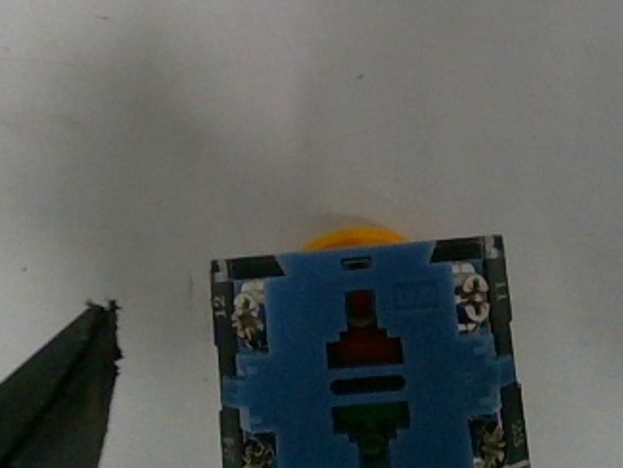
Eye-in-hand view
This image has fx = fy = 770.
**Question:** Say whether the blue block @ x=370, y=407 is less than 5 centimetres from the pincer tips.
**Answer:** yes

